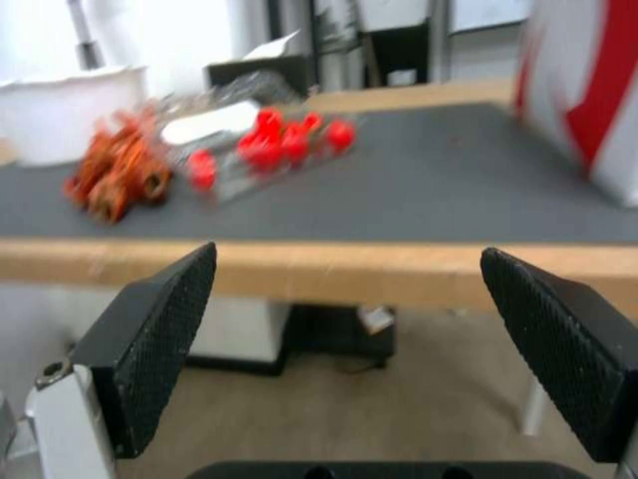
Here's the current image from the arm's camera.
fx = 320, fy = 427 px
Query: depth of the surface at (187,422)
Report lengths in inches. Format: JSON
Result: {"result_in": 43.8}
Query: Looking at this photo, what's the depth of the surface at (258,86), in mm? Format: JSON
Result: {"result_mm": 465}
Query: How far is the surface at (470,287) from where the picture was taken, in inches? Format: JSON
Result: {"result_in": 7.2}
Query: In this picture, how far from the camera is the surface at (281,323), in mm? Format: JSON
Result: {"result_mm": 1243}
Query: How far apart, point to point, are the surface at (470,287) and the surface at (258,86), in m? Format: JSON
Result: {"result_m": 0.380}
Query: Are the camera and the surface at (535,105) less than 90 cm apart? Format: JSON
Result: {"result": true}
